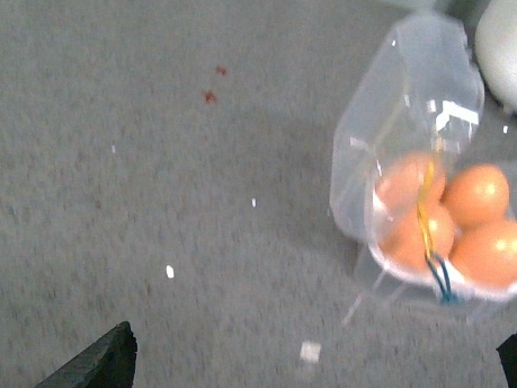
Question: Would the egg @ (x=495, y=253) mostly fit inside a crop of the image's right half?
Answer: yes

Question: If the arm jogs its gripper a bit to the right in the camera image, does that move it away from or toward the egg @ (x=495, y=253)?
Answer: toward

